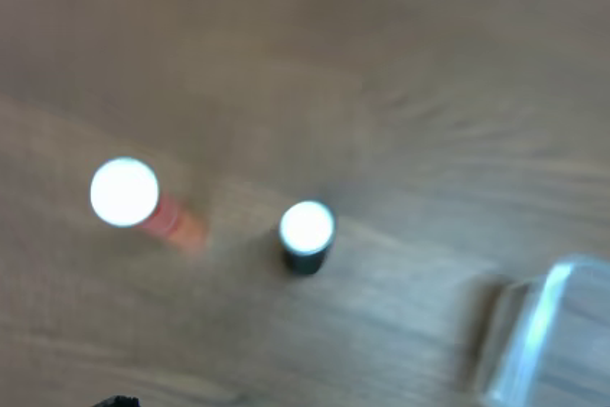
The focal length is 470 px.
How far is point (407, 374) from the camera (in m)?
0.384
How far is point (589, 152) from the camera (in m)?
0.421
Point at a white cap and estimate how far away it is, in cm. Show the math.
Pixel: (123, 186)
Endpoints: (125, 158), (125, 225)
Span in pixels = 225 - 158 = 67 px
Real span ≈ 3.6 cm
Depth = focal length * real span / span in pixels = 470 * 3.6 / 67 = 25.3 cm
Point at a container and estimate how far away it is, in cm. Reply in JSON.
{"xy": [607, 338], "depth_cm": 40.3}
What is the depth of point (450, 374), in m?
0.387
